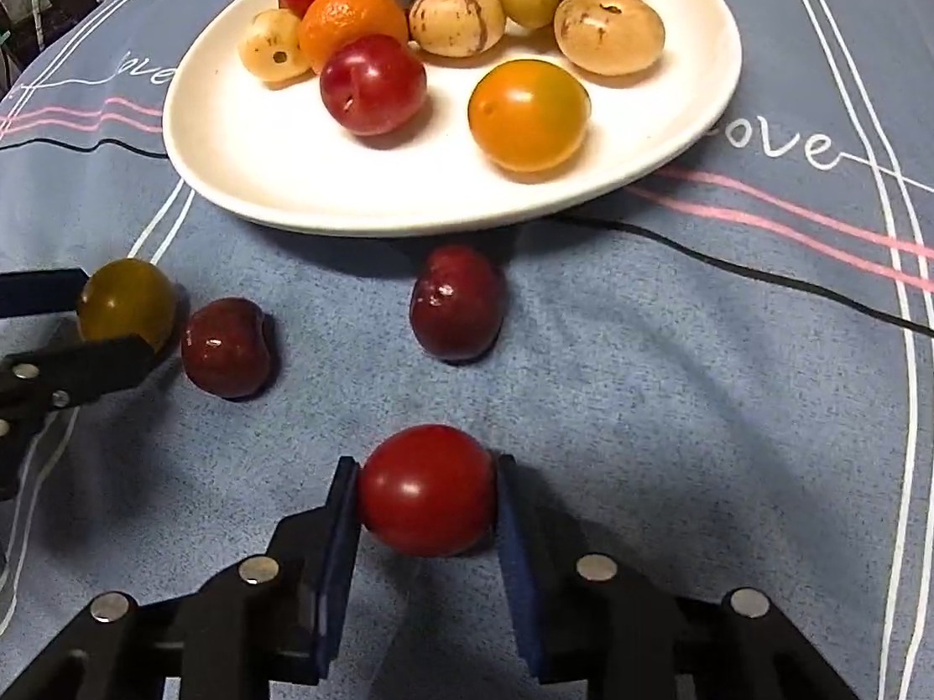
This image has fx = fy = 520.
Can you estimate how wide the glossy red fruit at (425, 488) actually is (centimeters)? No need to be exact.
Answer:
3 centimeters
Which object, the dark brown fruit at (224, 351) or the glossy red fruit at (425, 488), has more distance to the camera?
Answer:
The dark brown fruit
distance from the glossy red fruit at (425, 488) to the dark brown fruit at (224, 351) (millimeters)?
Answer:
78 millimeters
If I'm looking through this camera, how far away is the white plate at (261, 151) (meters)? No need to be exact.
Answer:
0.20 meters
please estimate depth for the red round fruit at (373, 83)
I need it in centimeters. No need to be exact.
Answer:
16 centimeters
